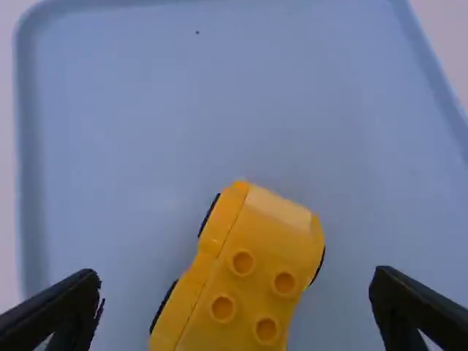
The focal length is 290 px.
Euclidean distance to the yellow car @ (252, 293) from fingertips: 0.021 meters.
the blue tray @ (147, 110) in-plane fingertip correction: 0.058 meters left, 0.032 meters up.
